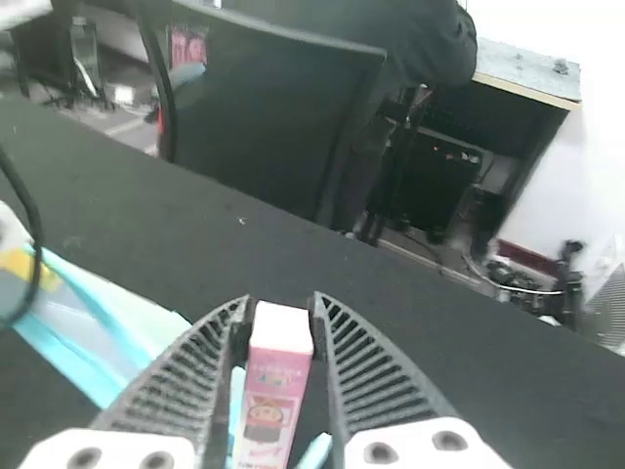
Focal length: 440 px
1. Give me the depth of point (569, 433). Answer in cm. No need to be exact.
38 centimeters
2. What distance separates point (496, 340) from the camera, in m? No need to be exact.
0.44 meters
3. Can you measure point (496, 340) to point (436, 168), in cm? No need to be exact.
104 centimeters
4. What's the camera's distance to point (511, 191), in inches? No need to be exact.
59 inches
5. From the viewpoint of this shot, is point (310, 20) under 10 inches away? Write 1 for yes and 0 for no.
0
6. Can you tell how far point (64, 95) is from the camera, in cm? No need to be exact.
200 centimeters
